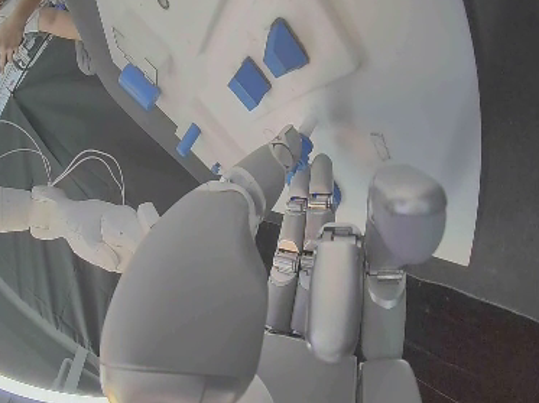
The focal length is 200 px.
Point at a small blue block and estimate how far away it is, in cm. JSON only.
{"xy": [249, 81], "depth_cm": 11.0}
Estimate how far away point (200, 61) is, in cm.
14.8
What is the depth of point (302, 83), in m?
0.100
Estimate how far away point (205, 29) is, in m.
0.108
